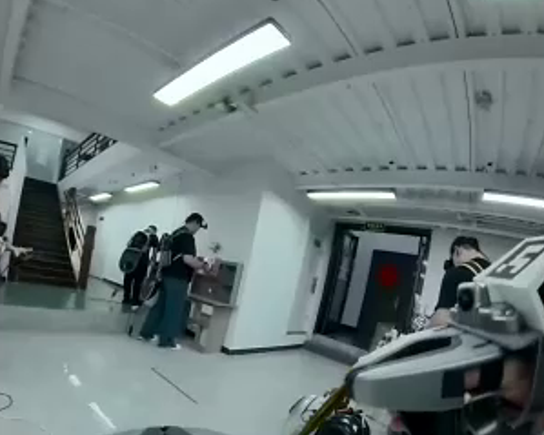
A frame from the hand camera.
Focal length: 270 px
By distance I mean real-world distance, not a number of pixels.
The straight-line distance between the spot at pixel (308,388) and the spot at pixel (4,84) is 478 centimeters.
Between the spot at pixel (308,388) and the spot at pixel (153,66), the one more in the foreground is the spot at pixel (153,66).
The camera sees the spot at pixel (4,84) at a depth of 190 centimeters.
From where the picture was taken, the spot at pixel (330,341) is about 509 centimeters away.
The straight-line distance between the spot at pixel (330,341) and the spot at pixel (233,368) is 271 centimeters.
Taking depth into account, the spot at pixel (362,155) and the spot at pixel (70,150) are 489 centimeters apart.
